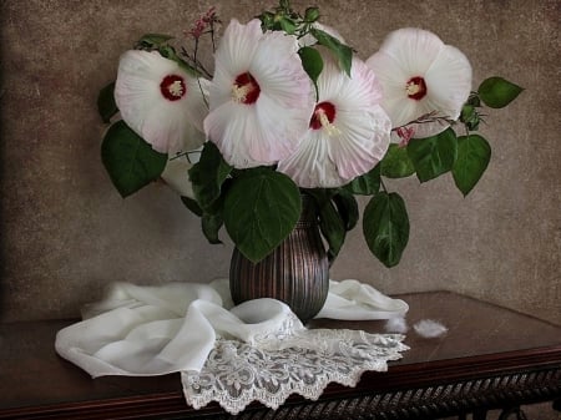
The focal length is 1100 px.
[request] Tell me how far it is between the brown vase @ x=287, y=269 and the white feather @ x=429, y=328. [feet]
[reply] 0.8
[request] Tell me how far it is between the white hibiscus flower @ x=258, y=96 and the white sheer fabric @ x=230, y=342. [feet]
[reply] 1.0
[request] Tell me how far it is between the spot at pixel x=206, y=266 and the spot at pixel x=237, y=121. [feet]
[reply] 1.5
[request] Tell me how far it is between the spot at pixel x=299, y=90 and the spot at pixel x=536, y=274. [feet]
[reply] 2.9
